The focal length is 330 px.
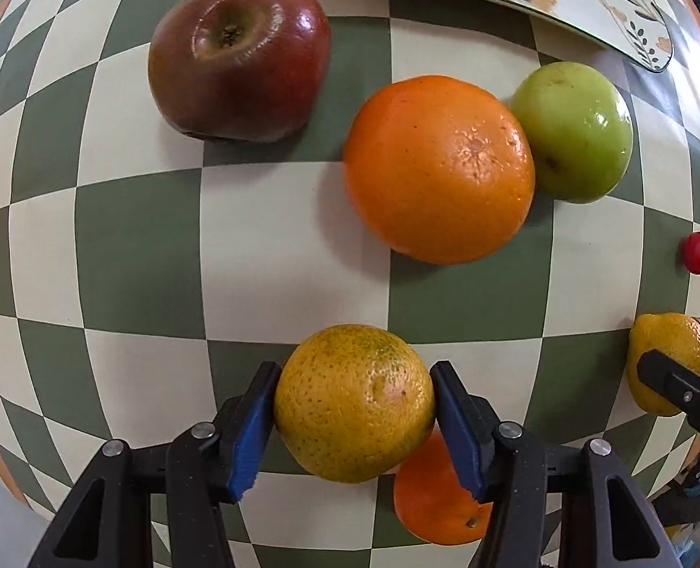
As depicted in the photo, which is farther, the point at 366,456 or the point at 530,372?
the point at 530,372

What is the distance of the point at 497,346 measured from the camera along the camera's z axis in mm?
138

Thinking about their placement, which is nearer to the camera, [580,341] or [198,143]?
[198,143]

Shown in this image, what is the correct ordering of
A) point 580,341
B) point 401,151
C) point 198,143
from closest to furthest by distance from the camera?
point 401,151 → point 198,143 → point 580,341

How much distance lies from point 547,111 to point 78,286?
0.731ft

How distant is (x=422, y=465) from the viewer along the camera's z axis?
117 millimetres

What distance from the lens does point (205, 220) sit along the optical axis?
0.12 m

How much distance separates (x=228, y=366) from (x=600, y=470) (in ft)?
0.47

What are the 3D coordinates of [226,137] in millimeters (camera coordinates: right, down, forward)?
(-41, -49, 95)

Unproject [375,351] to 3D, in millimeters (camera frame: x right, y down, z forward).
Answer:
(7, 20, 95)

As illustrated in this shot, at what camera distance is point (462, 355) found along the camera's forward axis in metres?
0.14

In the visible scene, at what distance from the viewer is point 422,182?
81 millimetres

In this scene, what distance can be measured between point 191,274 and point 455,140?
0.11 metres

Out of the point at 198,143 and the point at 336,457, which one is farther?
the point at 198,143

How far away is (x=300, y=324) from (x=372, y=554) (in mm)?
172

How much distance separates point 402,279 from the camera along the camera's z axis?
0.432ft

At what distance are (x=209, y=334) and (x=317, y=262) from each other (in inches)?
2.28

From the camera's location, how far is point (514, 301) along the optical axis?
135 millimetres

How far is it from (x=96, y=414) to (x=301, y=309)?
0.489 feet

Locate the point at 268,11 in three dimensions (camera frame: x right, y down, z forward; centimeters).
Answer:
(-2.3, -7.6, 6.4)

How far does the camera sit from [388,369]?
9.2 centimetres

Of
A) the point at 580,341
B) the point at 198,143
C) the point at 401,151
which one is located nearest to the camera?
the point at 401,151

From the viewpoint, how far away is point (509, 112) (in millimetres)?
81
